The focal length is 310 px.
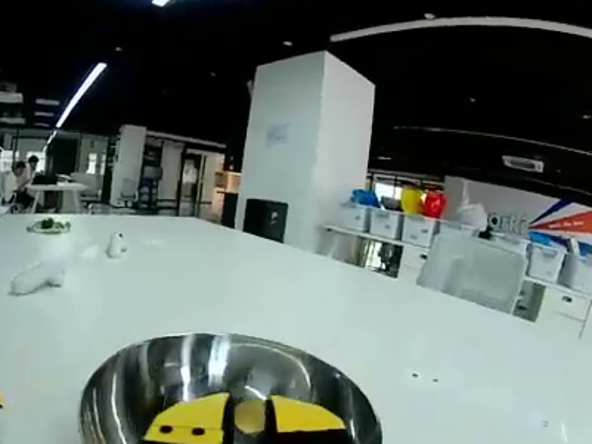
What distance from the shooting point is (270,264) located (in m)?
0.981

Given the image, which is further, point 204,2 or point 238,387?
point 204,2

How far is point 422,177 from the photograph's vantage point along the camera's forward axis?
6074mm

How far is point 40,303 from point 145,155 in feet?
18.937

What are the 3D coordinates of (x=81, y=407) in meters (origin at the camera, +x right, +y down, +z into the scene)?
(-0.126, 0.112, 0.130)

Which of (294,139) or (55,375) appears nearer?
(55,375)

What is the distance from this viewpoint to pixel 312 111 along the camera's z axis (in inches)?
113.08

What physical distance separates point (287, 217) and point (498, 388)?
2643 millimetres

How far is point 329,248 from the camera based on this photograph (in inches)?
116.97

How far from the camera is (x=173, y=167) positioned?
567.2cm

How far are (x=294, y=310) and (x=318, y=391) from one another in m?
0.401

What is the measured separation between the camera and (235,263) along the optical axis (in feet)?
3.031

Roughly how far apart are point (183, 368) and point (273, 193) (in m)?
2.906

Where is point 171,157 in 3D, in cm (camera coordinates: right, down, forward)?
(-236.8, -130.5, 564.9)

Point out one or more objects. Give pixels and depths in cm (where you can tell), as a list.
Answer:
- white pillar [306, 151]: 288.6 cm
- small yellow candy [251, 413]
- bowl [151, 390]: 19.9 cm

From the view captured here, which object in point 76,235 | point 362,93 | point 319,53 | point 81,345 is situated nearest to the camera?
point 81,345

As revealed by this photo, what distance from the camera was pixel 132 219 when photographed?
1.501m

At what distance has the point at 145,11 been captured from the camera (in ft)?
7.766
